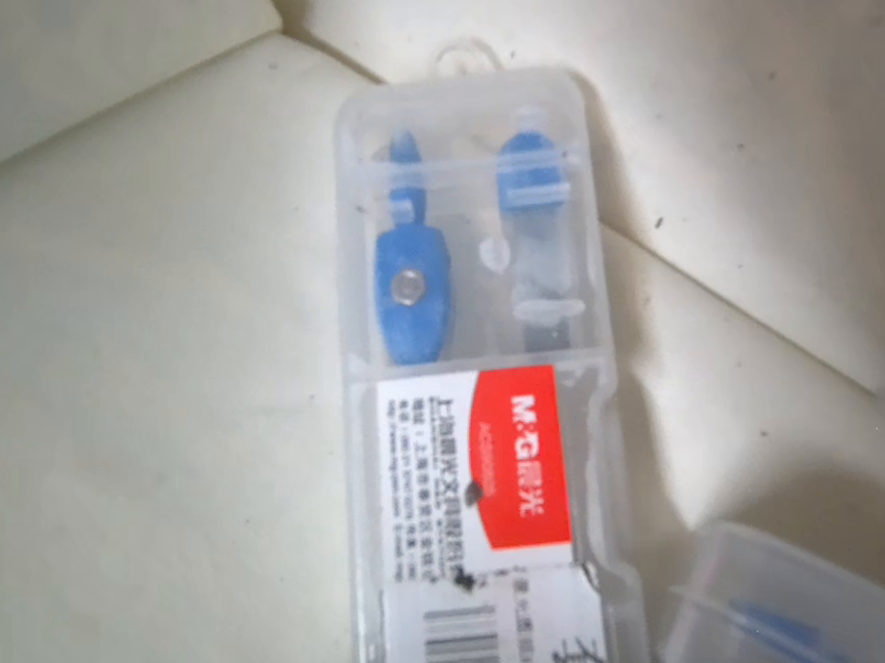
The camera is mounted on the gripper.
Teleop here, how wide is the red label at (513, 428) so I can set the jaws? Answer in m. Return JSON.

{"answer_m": 0.013}

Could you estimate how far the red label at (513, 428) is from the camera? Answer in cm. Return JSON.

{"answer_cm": 8.9}

